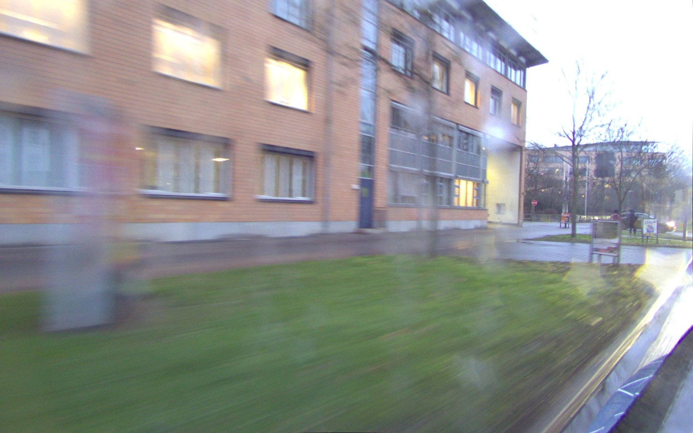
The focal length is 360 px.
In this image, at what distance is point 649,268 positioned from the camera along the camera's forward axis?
8.93m

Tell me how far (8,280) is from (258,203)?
26.3 feet

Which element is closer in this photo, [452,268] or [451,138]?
[452,268]

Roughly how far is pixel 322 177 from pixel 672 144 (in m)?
26.0

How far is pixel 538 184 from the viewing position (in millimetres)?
46182

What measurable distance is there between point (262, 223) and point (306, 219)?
2.03 meters

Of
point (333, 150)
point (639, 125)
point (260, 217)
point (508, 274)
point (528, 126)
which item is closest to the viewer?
point (508, 274)

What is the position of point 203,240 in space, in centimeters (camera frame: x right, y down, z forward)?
(-432, 85, 1114)

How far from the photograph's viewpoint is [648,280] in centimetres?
742

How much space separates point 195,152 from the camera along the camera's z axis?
12.1 m

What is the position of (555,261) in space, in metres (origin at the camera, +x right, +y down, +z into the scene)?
(5.81, 1.28, 9.73)

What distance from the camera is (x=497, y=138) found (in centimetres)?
2753

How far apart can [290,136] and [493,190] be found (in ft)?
78.0

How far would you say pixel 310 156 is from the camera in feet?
48.8

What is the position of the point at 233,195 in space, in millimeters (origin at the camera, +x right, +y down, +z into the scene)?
(-3751, -563, 12445)

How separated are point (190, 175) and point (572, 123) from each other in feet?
55.7

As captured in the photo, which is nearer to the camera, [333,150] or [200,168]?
[200,168]

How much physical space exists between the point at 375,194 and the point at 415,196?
11.2 ft

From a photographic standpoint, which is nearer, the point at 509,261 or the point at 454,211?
the point at 509,261

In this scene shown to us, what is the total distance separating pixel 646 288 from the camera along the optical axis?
666cm

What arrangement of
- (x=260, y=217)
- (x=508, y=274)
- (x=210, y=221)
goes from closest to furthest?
1. (x=508, y=274)
2. (x=210, y=221)
3. (x=260, y=217)

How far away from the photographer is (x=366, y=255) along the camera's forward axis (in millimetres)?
9310

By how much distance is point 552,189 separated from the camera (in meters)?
46.5
